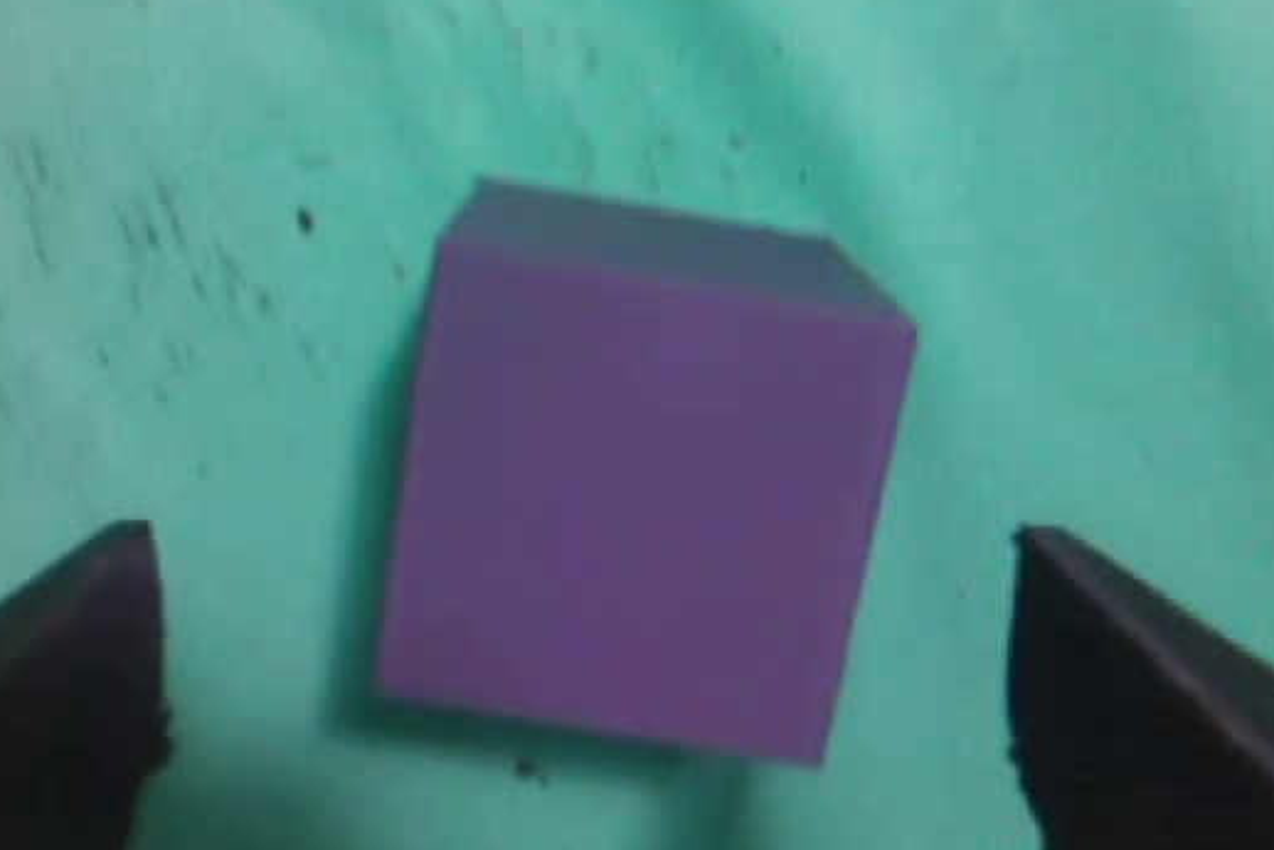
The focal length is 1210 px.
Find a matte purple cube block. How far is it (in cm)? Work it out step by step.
Pixel: (656, 407)
Endpoints: (412, 434), (876, 512)
Size in the image = sqrt((876 - 412)^2 + (512 - 434)^2) = 471 px
True size: about 5.4 cm
Depth = focal length * true size / size in the image = 1210 * 5.4 / 471 = 13.9 cm
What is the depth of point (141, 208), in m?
0.186
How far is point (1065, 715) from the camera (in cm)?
10.0
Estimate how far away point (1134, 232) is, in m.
0.184
